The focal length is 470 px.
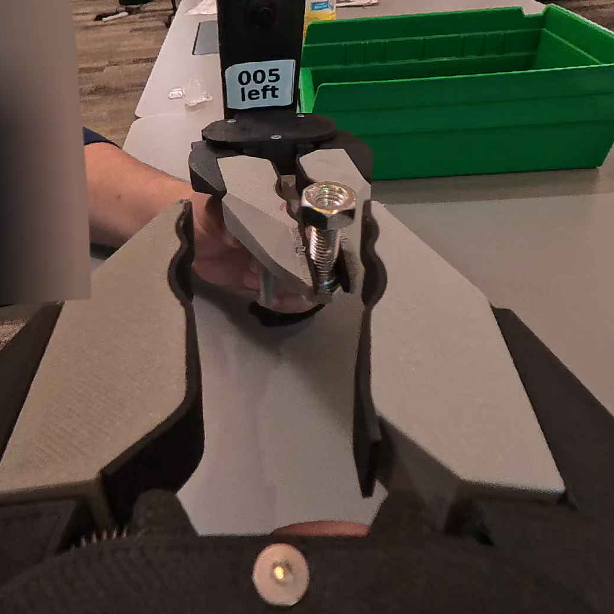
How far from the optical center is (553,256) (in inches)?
14.57

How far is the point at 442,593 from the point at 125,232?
1.163 feet

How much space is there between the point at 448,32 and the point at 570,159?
8.57 inches

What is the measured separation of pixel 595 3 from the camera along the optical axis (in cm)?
363.1

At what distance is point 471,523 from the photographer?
0.067 metres

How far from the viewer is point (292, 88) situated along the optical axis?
263mm

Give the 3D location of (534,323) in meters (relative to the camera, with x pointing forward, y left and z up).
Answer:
(0.324, -0.147, -0.008)

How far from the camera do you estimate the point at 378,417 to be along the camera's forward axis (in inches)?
2.93

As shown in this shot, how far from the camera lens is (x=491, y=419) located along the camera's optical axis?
2.96 inches

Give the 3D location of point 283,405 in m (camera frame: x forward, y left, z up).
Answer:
(0.284, 0.015, -0.054)

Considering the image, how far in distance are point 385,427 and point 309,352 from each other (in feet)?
0.780

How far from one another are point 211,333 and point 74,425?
25.7cm

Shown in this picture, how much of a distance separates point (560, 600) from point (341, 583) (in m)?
0.022

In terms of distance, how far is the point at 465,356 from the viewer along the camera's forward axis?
3.35 inches

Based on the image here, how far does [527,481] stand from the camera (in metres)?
0.068

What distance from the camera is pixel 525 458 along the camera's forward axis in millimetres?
71

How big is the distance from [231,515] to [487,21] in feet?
1.873

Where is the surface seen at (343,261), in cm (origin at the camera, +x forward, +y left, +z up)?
(16.4, -1.2, 1.7)
